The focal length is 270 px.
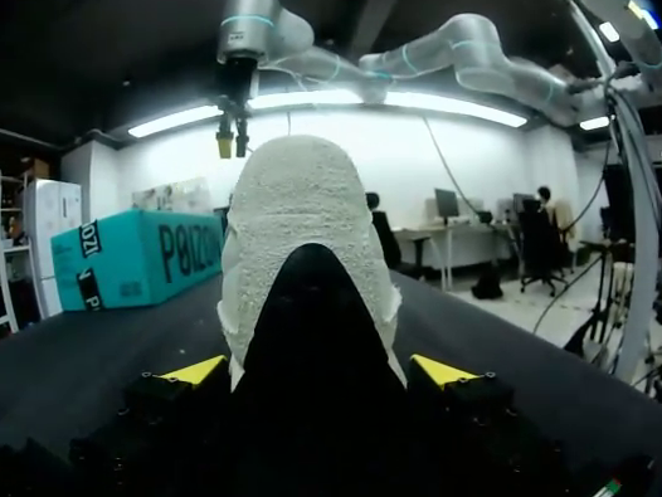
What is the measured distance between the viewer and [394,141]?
3407 mm

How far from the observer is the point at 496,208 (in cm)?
360.0

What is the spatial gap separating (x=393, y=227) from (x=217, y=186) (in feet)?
7.662

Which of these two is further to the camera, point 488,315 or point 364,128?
point 364,128

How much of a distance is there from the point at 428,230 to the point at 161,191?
3.419 metres

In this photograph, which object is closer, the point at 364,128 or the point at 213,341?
the point at 213,341

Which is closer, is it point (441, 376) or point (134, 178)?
point (441, 376)

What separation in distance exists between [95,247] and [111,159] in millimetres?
3961

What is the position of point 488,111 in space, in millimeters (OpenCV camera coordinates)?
(2402, -2130, 3134)

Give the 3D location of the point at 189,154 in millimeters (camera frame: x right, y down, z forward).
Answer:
(-1899, -1326, 3097)

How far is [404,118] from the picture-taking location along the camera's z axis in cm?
342.5

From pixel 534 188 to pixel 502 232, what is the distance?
1.358 metres

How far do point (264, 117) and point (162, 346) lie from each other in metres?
3.609

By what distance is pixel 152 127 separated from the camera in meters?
2.633

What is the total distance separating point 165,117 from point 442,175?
377.7 cm

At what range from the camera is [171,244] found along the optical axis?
0.429 m

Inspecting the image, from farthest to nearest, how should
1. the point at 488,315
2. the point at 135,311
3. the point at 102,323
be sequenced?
the point at 135,311 → the point at 102,323 → the point at 488,315

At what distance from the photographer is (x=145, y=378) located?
66 millimetres

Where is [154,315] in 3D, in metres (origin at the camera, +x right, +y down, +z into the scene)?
(-0.246, 0.089, 0.302)

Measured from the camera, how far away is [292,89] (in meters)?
2.709

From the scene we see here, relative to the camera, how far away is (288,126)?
10.254 ft

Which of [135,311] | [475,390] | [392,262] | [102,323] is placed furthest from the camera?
[392,262]

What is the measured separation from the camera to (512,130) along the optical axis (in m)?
3.673
